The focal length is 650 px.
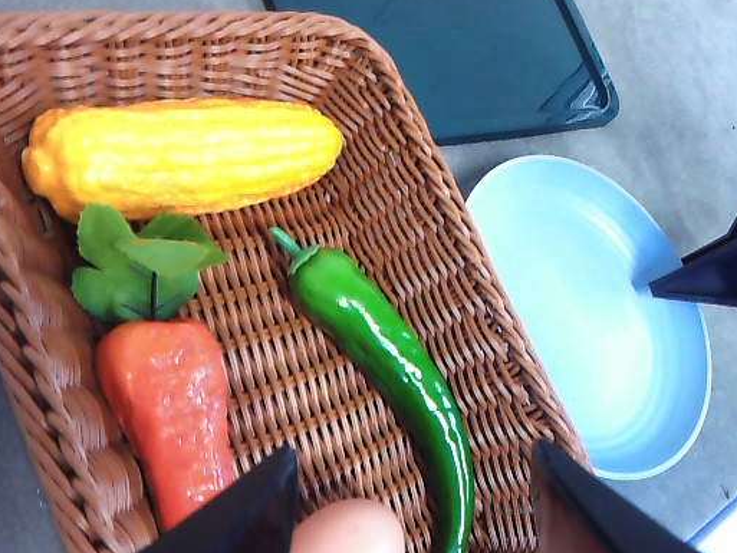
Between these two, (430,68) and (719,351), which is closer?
(430,68)

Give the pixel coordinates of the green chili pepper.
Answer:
[388,358]

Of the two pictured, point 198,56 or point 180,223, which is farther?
point 198,56

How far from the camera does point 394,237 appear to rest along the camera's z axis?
0.328m

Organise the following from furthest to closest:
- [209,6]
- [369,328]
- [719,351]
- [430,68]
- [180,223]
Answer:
1. [719,351]
2. [430,68]
3. [209,6]
4. [369,328]
5. [180,223]

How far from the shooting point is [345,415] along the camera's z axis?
302 millimetres

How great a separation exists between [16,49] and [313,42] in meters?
0.124

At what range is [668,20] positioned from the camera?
61.7 centimetres

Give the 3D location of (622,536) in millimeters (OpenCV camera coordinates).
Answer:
(34, 35, 84)

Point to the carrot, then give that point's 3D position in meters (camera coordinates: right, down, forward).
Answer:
(173, 412), at (-0.069, 0.049, 0.238)

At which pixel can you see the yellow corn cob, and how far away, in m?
(181,154), 0.261 m

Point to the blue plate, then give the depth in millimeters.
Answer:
(601, 333), 412 millimeters

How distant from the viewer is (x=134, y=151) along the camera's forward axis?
9.87 inches

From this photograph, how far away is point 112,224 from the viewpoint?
22.3cm

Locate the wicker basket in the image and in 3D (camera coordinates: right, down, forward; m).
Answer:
(375, 145), at (0.004, -0.065, 0.330)

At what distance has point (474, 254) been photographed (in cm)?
30.4

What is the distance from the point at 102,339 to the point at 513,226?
0.844 ft

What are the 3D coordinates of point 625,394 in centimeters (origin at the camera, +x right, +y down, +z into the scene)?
(16.3, 7.5, 40.1)

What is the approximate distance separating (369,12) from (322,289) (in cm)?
22.1

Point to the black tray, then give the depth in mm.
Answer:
[443,39], 446 mm

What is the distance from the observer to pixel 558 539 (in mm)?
101

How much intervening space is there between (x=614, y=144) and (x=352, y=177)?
0.259 meters

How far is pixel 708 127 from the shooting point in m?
0.577
